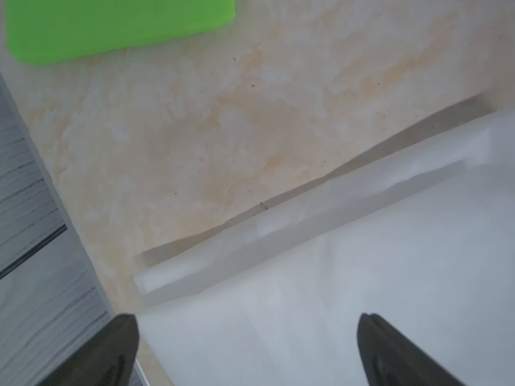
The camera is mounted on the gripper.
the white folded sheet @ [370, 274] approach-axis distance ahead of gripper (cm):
5
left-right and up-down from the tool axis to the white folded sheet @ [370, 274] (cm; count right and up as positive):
[9, -3]
